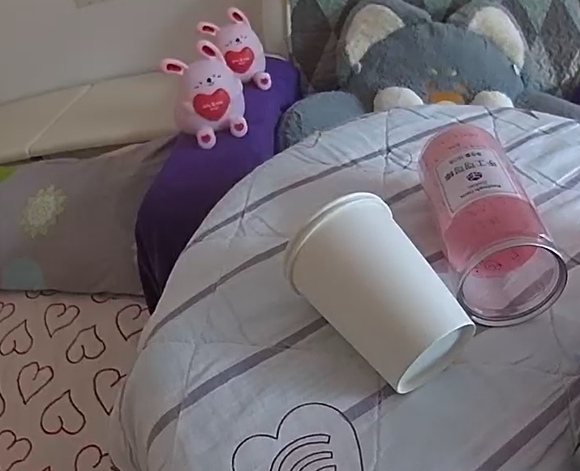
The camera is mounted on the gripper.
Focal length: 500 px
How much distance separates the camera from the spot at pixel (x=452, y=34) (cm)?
88 cm

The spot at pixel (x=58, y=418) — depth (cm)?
73 cm

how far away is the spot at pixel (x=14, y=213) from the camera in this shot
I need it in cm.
99 cm

